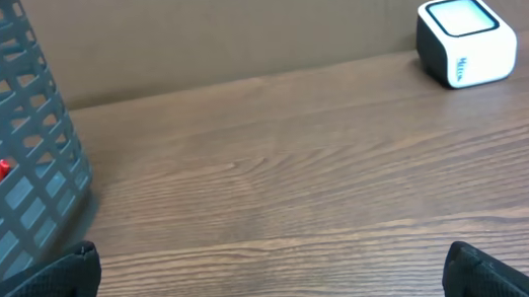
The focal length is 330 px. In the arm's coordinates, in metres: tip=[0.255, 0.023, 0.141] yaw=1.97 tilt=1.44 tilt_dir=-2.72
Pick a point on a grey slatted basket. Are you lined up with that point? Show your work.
Grey slatted basket: at (4, 114)
Going straight down, the gripper lands: below the image
Error right in the image ≈ -0.203 m
Error up in the image ≈ 0.159 m
Image right, in the arm's axes = (cos(yaw), sin(yaw)) = (cos(1.97), sin(1.97)) = (-0.389, 0.921)
Image up, in the arm's axes = (-sin(yaw), cos(yaw)) = (-0.921, -0.389)
Move = error right × image right + error up × image up = -0.203 × (-0.389, 0.921) + 0.159 × (-0.921, -0.389) = (-0.067, -0.249) m
Target = tip + move = (0.255, 0.023) + (-0.067, -0.249) = (0.188, -0.226) m
Length of the move = √((-0.067)² + (-0.249)²) = 0.258 m
Lined up (within 0.02 m)? 0.258 ≥ 0.02, so no
